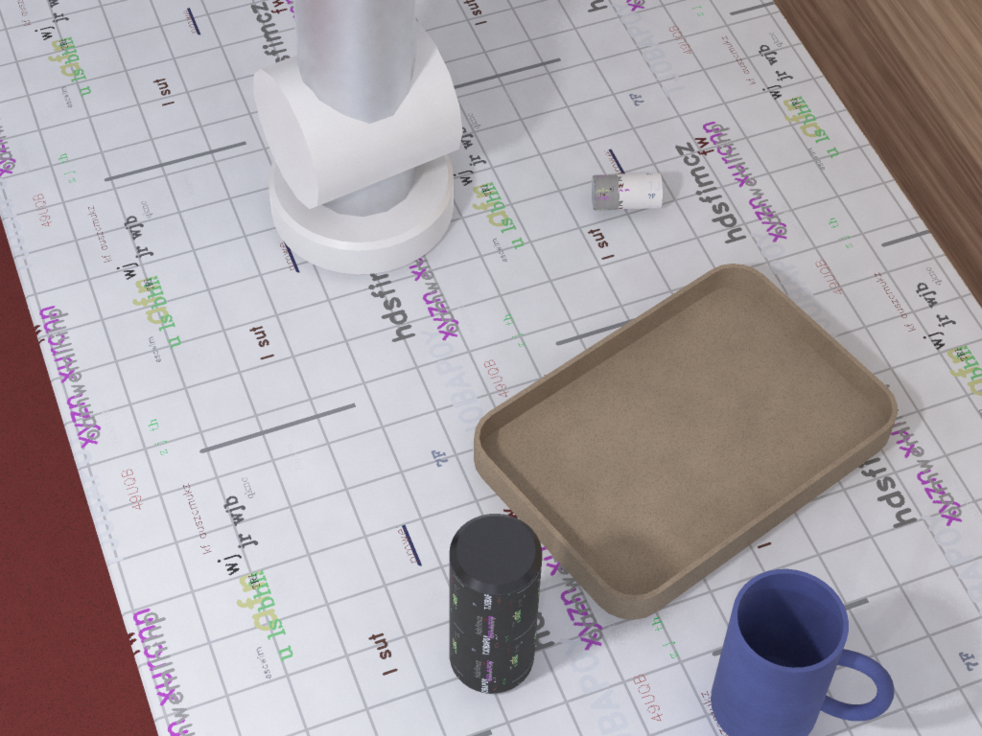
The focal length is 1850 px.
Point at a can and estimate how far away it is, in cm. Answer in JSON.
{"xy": [493, 602], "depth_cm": 104.6}
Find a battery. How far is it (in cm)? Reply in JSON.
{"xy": [626, 191], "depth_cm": 135.8}
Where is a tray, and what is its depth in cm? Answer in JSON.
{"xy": [682, 438], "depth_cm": 125.6}
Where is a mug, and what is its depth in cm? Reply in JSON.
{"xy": [792, 637], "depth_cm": 113.3}
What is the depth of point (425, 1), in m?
1.505
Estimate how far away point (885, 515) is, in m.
1.227
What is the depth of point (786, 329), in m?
1.312
